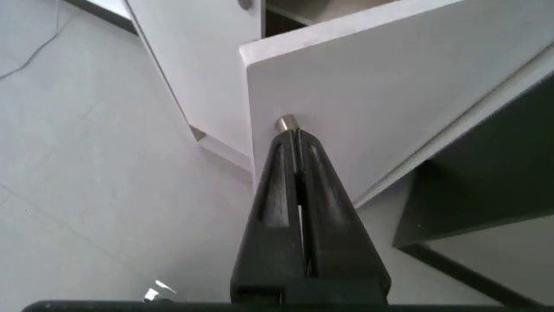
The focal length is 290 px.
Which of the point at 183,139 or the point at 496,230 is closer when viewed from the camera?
the point at 496,230

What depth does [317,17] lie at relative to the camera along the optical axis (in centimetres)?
44.3

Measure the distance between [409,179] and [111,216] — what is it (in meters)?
1.05

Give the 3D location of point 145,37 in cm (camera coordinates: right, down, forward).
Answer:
(-26.6, -23.9, 57.2)

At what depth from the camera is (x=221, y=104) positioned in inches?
25.99

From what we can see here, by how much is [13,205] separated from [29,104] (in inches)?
15.79

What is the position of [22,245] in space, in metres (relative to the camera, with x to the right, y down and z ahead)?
(-0.839, 0.294, 0.926)

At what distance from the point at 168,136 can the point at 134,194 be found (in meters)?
0.24

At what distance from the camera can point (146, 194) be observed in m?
0.99

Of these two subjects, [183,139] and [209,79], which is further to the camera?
[183,139]

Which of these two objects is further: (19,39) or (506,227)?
(19,39)

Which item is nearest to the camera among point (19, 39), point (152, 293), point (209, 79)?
point (209, 79)

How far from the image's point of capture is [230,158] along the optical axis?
3.323 ft

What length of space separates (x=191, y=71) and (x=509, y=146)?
672 millimetres

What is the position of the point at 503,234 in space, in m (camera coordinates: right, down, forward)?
(0.443, 0.155, 0.560)

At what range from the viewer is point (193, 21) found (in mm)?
452

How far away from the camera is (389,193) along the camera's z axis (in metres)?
1.01

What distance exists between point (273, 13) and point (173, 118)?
0.73m

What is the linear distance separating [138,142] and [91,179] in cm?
20.5

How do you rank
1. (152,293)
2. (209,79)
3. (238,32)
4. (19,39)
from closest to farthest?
(238,32) → (209,79) → (152,293) → (19,39)

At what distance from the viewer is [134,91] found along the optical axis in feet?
3.70

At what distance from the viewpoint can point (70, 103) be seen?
1.11 metres

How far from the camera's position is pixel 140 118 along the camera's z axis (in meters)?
1.09
